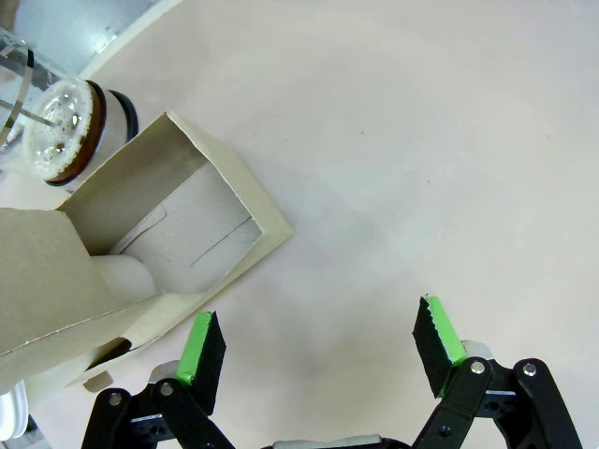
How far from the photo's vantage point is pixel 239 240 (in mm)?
248

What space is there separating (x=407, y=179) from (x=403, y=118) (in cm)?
4.7

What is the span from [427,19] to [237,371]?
329mm

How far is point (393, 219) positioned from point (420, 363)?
0.108 m

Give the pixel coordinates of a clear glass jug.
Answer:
(61, 131)

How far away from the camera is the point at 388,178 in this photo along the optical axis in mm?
235

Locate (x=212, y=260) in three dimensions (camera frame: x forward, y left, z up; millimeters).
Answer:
(250, 65, -23)

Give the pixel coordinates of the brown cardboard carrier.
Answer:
(235,178)

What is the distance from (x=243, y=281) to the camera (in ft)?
0.807

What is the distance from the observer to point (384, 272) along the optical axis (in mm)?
232

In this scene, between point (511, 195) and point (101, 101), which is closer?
point (101, 101)

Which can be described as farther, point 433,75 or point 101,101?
point 433,75

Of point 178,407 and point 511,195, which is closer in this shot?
point 178,407

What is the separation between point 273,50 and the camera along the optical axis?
0.253 metres

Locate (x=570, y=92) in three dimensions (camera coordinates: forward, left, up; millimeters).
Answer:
(214, -241, 122)

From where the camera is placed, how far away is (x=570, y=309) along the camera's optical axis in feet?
0.682

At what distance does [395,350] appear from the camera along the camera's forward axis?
0.228 m

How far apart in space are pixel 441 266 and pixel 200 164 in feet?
0.634

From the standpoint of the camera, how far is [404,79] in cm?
23.7
